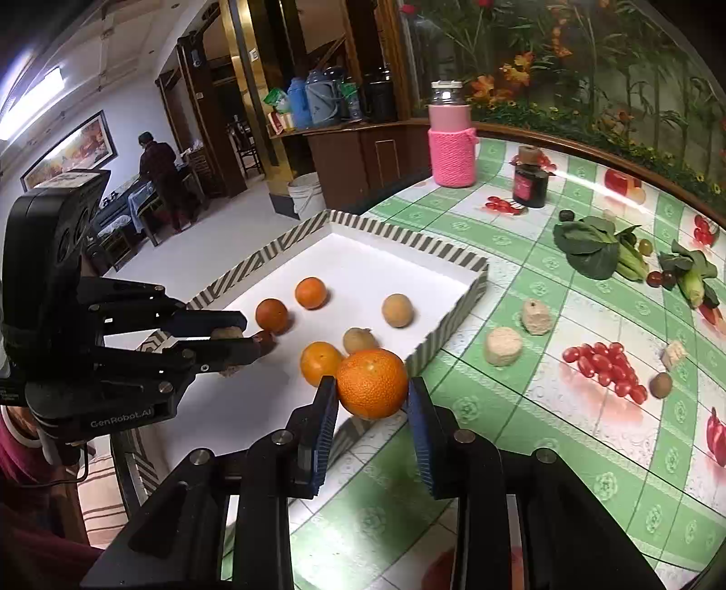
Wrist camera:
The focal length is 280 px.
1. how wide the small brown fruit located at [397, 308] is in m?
Looks like 0.024 meters.
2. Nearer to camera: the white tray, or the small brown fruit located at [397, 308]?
The small brown fruit.
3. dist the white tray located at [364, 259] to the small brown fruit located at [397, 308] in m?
Around 0.111 meters, point to point.
